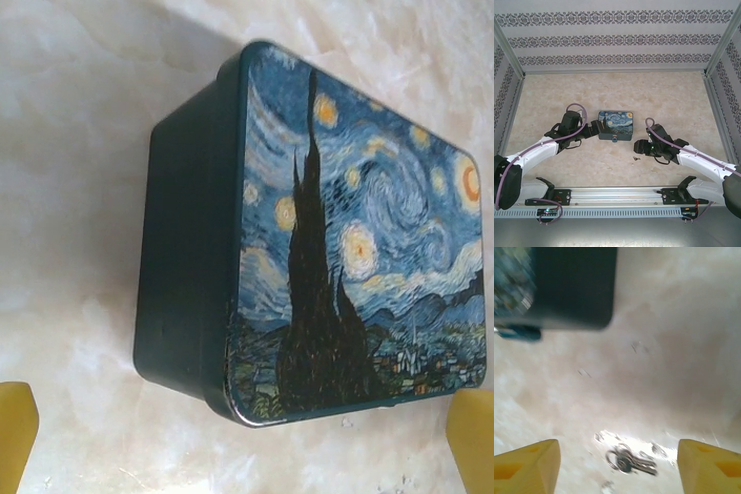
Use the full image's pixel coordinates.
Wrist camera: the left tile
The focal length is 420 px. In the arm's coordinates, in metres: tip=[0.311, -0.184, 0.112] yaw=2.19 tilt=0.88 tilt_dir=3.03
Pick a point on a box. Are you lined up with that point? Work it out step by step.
Box: pixel (351, 242)
Spot straight below the gripper: (89, 367)
Offset right in the picture ≈ 0.072 m
Offset up in the picture ≈ 0.051 m
Picture right, in the arm's axes = (cos(yaw), sin(yaw)) = (cos(2.19), sin(2.19)) = (-0.580, 0.814)
Picture up, in the arm's axes = (-sin(yaw), cos(yaw)) = (-0.814, -0.580)
Move = offset right × picture right + offset up × picture up = 0.072 × (-0.580, 0.814) + 0.051 × (-0.814, -0.580) = (-0.083, 0.029) m
Goal = tip + move = (0.311, -0.184) + (-0.083, 0.029) = (0.228, -0.155) m
Distance to move = √((-0.083)² + 0.029²) = 0.088 m
Lined up (within 0.02 m)? 0.088 ≥ 0.02, so no
